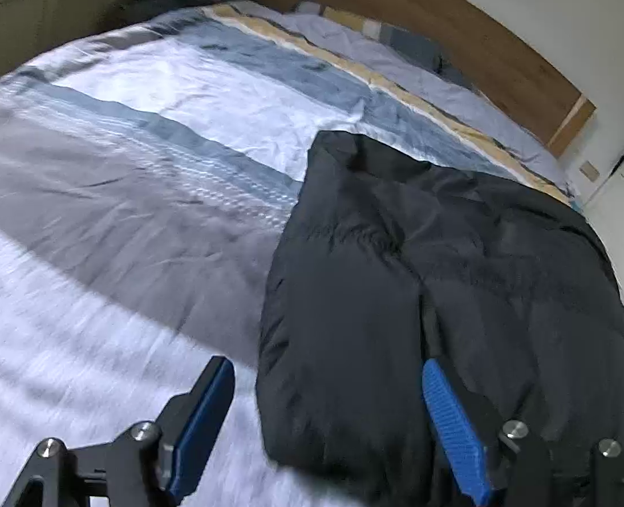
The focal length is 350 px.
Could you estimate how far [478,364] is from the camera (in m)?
0.167

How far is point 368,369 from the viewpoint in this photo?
0.166 metres

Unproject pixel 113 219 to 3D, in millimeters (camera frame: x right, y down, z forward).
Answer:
(-163, -29, 257)

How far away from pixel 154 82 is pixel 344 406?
0.492 meters

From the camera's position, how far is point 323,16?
1.169m

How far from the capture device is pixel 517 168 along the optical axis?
1097 millimetres

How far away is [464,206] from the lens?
0.271m

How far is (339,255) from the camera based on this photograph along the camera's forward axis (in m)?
0.199

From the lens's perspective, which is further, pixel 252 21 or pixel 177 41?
pixel 252 21

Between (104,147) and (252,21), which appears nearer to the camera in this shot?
(104,147)

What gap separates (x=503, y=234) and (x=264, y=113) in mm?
382

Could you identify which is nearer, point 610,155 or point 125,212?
point 125,212

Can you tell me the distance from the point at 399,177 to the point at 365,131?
0.346m

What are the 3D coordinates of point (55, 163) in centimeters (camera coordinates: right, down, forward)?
(-24.5, -8.8, 26.2)

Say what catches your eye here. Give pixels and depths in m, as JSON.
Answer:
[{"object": "black jacket", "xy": [449, 295], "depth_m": 0.192}, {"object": "bed", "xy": [106, 204], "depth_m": 0.263}]

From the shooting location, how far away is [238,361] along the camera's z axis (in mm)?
226

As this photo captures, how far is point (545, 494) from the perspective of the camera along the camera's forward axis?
0.145 ft

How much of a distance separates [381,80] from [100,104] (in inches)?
36.09
